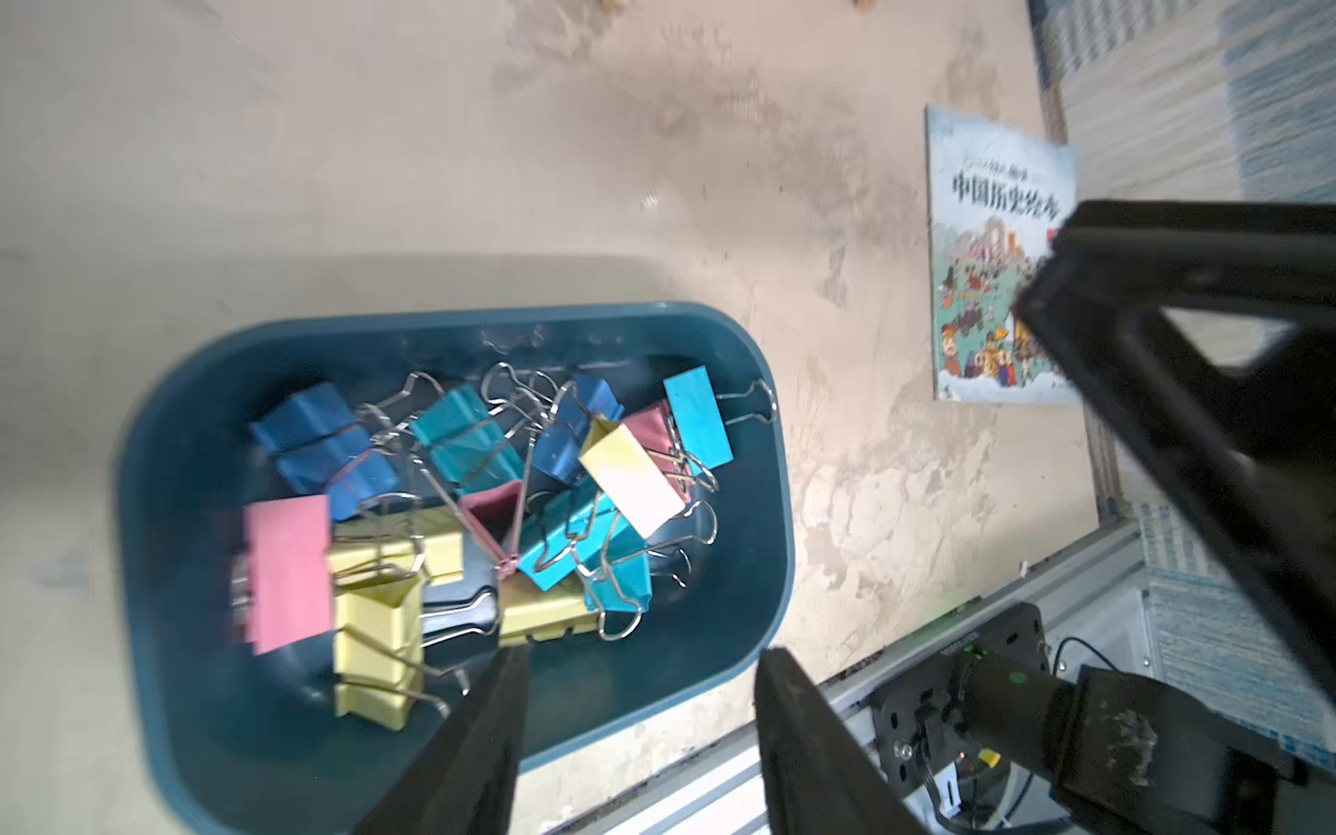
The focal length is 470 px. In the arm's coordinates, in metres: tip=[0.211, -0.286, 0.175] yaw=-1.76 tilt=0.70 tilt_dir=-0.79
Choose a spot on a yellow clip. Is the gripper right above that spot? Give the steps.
Yellow clip: pixel (614, 456)
Going straight down, the gripper lands at: (525, 549)
Error right in the image ≈ 0.033 m
Error up in the image ≈ 0.038 m
Image right, in the arm's axes = (cos(yaw), sin(yaw)) = (cos(-1.76), sin(-1.76)) = (-0.188, -0.982)
Image up, in the arm's axes = (-sin(yaw), cos(yaw)) = (0.982, -0.188)
Move = error right * image right + error up * image up = 0.033 * (-0.188, -0.982) + 0.038 * (0.982, -0.188) = (0.031, -0.040) m
Goal = tip + move = (0.211, -0.286) + (0.031, -0.040) = (0.242, -0.326) m
Distance to move = sqrt(0.031^2 + (-0.040)^2) = 0.051 m
Lined up (within 0.02 m)? 0.051 >= 0.02, so no
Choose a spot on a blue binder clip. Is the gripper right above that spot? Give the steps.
Blue binder clip: pixel (308, 433)
Going straight down, the gripper lands at: (525, 549)
Error right in the image ≈ -0.083 m
Error up in the image ≈ 0.047 m
Image right, in the arm's axes = (cos(yaw), sin(yaw)) = (cos(-1.76), sin(-1.76)) = (-0.188, -0.982)
Image up, in the arm's axes = (-sin(yaw), cos(yaw)) = (0.982, -0.188)
Move = error right * image right + error up * image up = -0.083 * (-0.188, -0.982) + 0.047 * (0.982, -0.188) = (0.062, 0.073) m
Goal = tip + move = (0.211, -0.286) + (0.062, 0.073) = (0.273, -0.213) m
Distance to move = sqrt(0.062^2 + 0.073^2) = 0.096 m
Lined up (within 0.02 m)? 0.096 >= 0.02, so no
